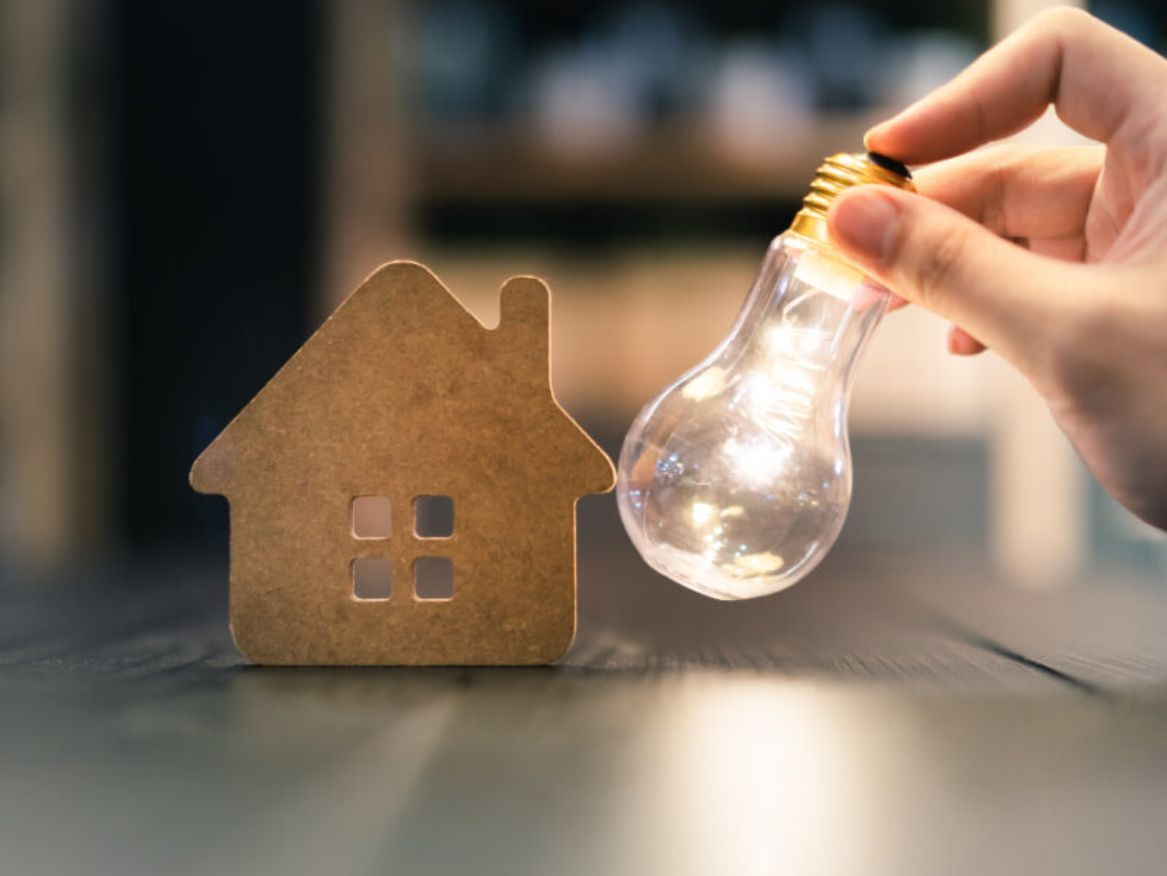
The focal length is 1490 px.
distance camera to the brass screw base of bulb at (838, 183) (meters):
0.343
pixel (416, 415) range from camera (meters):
0.361
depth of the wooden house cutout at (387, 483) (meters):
0.361
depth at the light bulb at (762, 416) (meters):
0.350
